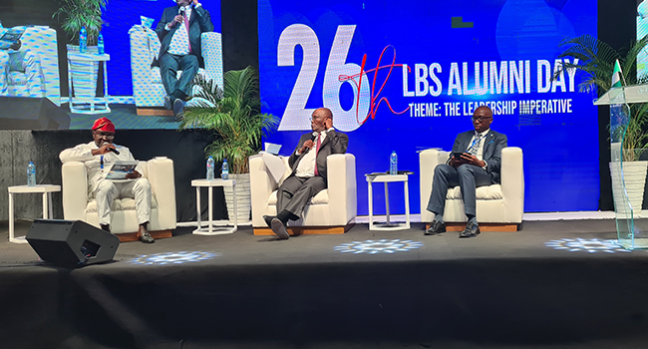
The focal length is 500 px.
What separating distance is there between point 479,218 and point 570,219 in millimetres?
1115

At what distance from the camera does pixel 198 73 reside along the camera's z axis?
5758 mm

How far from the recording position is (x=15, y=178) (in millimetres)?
5477

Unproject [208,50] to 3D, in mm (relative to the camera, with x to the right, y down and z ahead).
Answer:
(-1318, -1421, 5762)

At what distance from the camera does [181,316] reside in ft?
9.42

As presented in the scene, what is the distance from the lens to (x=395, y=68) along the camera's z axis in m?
5.68

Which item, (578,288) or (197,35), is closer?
(578,288)

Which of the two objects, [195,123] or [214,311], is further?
[195,123]

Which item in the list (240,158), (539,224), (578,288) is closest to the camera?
(578,288)

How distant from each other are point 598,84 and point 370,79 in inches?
92.8

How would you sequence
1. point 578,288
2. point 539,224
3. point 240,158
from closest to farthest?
point 578,288, point 539,224, point 240,158

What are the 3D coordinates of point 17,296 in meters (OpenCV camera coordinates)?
(-1.83, 0.73, 3.00)

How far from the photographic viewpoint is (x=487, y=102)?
5.60 m

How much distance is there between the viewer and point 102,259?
10.6 ft

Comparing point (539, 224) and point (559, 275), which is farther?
point (539, 224)

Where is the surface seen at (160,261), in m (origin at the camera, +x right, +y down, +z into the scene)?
(-1.08, 0.57, 3.31)

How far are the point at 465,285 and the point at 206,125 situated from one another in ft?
11.3

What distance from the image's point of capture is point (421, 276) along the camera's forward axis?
2840 mm

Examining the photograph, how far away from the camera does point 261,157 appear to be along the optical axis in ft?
15.2

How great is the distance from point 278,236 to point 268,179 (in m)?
0.63

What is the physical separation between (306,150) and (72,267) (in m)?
2.33

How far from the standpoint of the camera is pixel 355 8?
5.68m

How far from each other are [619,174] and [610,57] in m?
2.55
